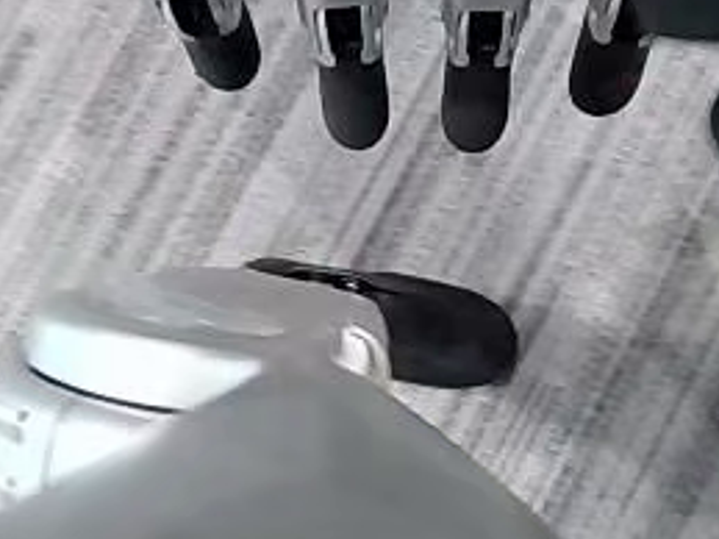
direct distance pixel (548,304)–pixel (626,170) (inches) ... 3.8
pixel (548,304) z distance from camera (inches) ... 20.5
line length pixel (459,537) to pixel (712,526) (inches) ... 16.4
